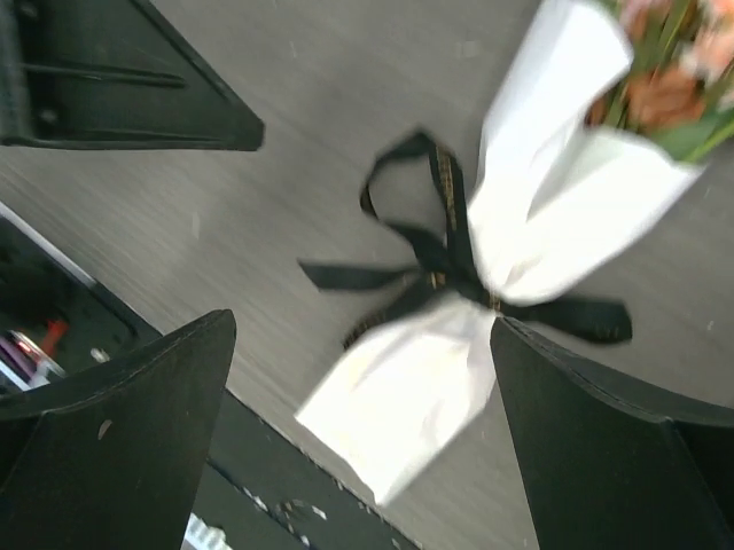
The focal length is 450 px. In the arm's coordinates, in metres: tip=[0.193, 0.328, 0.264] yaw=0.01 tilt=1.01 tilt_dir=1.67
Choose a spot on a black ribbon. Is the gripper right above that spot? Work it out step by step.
Black ribbon: at (444, 268)
Going straight down, the gripper lands at: (400, 330)
Error right in the picture ≈ 0.032 m
Error up in the picture ≈ 0.046 m
Picture right, in the arm's axes = (cos(yaw), sin(yaw)) = (cos(0.01), sin(0.01)) = (1.000, 0.010)
Picture up, in the arm's axes = (-sin(yaw), cos(yaw)) = (-0.010, 1.000)
Move = error right · picture right + error up · picture up = 0.032 · (1.000, 0.010) + 0.046 · (-0.010, 1.000) = (0.032, 0.046) m
New position = tip + move = (0.193, 0.328) + (0.032, 0.046) = (0.225, 0.374) m
Length of the move = √(0.032² + 0.046²) = 0.056 m
Lined up (within 0.02 m)? 0.056 ≥ 0.02, so no
